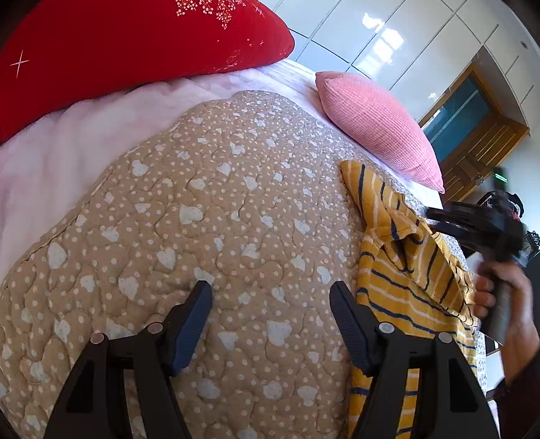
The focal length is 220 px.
- Can you tell how far the spot at pixel (123, 295) is from the camera? A rough figure will do.
- Roughly 3 inches.
- I need to know which is nearer the camera, the spot at pixel (441, 161) or the spot at pixel (211, 139).
- The spot at pixel (211, 139).
- Need to know the nearer one: the spot at pixel (208, 56) or the spot at pixel (110, 89).
- The spot at pixel (110, 89).
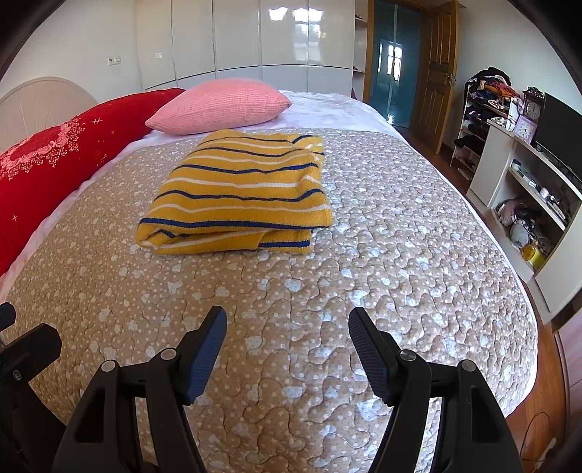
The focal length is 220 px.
- Can you tell how far the spot at pixel (285, 413) is from the camera? A rough figure will do.
- Roughly 5 inches.
- I need to know which is nearer the camera, the spot at pixel (389, 165) or the spot at pixel (314, 226).
- The spot at pixel (314, 226).
- Need to know the nearer one: the spot at pixel (314, 377) or the spot at pixel (367, 110).
- The spot at pixel (314, 377).
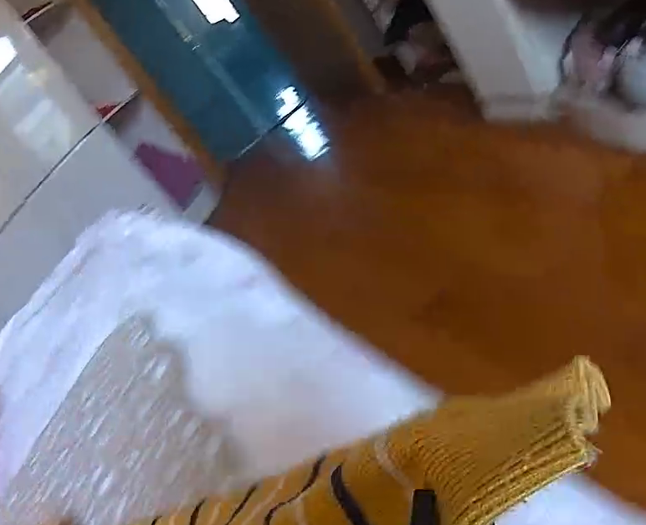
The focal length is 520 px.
- Can you tell how far the spot at pixel (74, 156) is from the camera? A rough figure will do.
- Roughly 75 inches.
- I need to know which is nearer the camera, the spot at pixel (530, 281) or the spot at pixel (95, 54).
- The spot at pixel (530, 281).
- Need to know the nearer one: the spot at pixel (121, 65) or the spot at pixel (191, 57).
- The spot at pixel (121, 65).
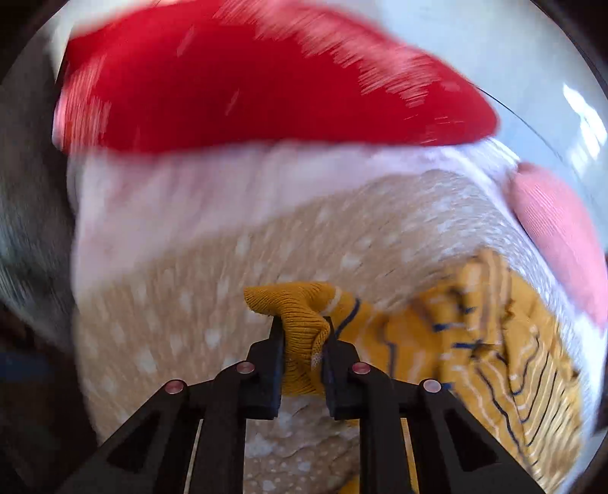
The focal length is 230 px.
- Can you tell how far the spot at pixel (362, 197) is from the camera? A rough figure will do.
- Roughly 10 inches.
- I need to know which is nearer the camera, the spot at pixel (484, 202) or the spot at pixel (223, 124).
- The spot at pixel (223, 124).
- Need to know the nearer one: the spot at pixel (197, 371) or the spot at pixel (271, 140).
- The spot at pixel (197, 371).
